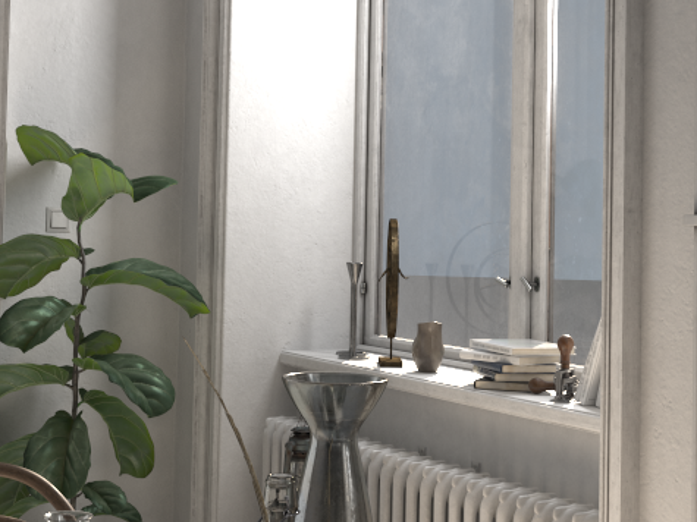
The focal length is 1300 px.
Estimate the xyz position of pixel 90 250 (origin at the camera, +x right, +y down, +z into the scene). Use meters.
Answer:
(-0.77, -0.03, 3.88)

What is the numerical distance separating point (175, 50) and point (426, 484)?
1.86 metres

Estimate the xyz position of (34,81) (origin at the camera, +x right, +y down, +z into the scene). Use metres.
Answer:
(-1.01, -0.58, 4.12)

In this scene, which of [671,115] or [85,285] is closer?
[671,115]

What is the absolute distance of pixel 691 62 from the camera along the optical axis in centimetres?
231

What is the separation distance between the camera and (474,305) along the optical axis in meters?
3.77

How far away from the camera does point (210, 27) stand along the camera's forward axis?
4120 millimetres

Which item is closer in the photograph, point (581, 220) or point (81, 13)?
point (581, 220)

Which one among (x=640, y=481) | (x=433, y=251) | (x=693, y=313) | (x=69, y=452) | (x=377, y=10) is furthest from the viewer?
(x=377, y=10)

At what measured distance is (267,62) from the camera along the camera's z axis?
13.5ft

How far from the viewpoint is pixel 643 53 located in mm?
2417

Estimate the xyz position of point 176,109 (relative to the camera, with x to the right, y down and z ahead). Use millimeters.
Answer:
(-582, -515, 4369)

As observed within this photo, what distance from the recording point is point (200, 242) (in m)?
4.14

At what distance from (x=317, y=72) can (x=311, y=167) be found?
31 cm

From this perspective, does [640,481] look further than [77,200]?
No

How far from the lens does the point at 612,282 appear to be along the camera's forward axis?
249cm

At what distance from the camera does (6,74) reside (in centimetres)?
403

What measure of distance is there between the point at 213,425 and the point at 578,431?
1446 millimetres

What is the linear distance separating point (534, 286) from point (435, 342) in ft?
1.04

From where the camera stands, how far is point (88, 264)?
4232mm

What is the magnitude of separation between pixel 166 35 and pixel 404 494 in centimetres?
181

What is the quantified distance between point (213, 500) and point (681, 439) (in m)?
2.07

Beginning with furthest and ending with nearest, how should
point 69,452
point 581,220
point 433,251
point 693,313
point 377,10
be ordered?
point 377,10 → point 433,251 → point 69,452 → point 581,220 → point 693,313
